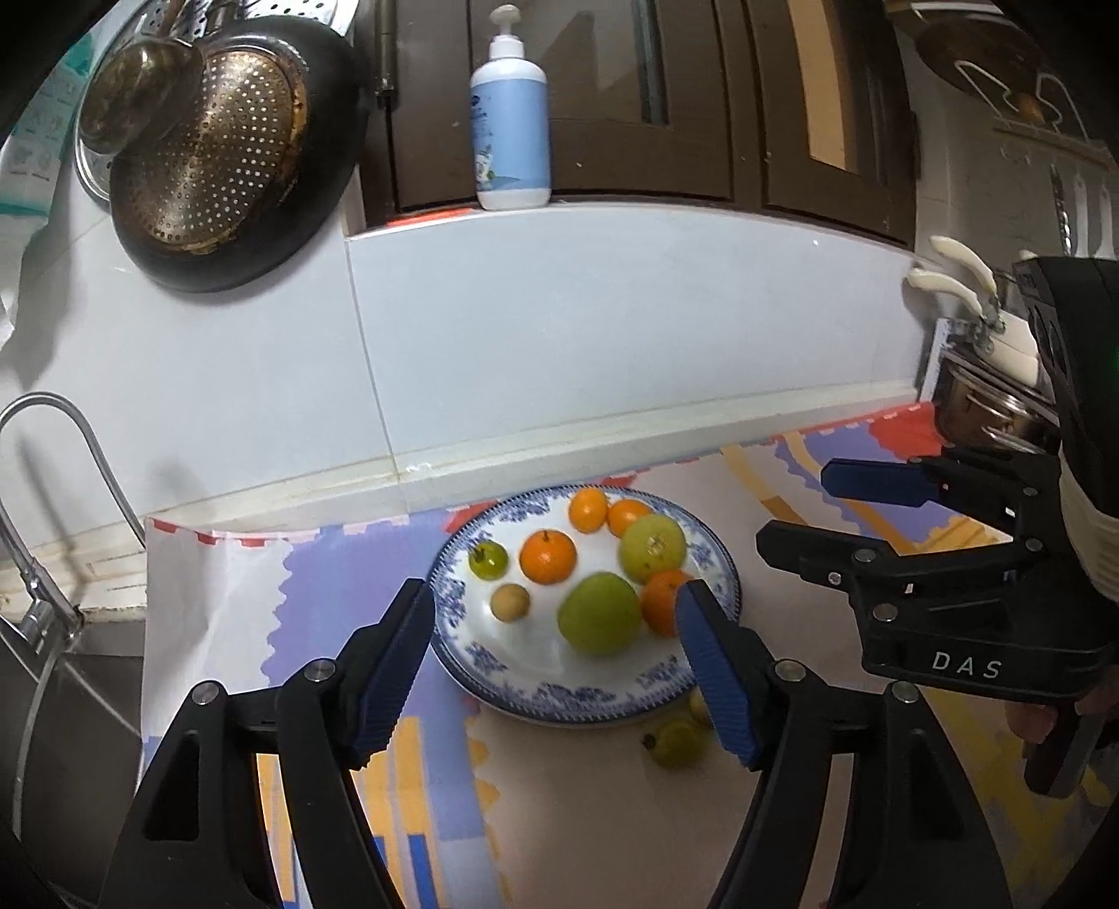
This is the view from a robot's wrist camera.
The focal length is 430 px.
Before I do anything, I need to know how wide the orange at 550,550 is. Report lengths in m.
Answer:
0.04 m
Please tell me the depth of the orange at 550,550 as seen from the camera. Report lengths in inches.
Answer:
11 in
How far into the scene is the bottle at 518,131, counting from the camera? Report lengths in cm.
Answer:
25 cm
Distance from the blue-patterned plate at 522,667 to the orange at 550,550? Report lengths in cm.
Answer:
8 cm
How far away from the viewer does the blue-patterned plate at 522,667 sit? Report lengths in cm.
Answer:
24 cm
